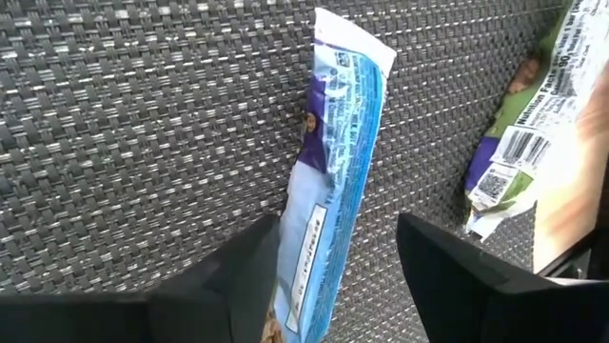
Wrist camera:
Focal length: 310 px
**Question:** To grab the white-and-green wrapped bar at pixel x=538, y=125, should the gripper head right or left in the camera's view?
**Answer:** right

**Question:** Which of the long light-blue wrapped granola bar at pixel x=335, y=181 or the white-and-green wrapped bar at pixel x=538, y=125 would a right-to-left scan of the image pass over second?
**Answer:** the long light-blue wrapped granola bar

**Question:** If a printer prints this photo starting from its top edge, which of the long light-blue wrapped granola bar at pixel x=335, y=181 or the white-and-green wrapped bar at pixel x=538, y=125 gets printed first?
**Answer:** the white-and-green wrapped bar

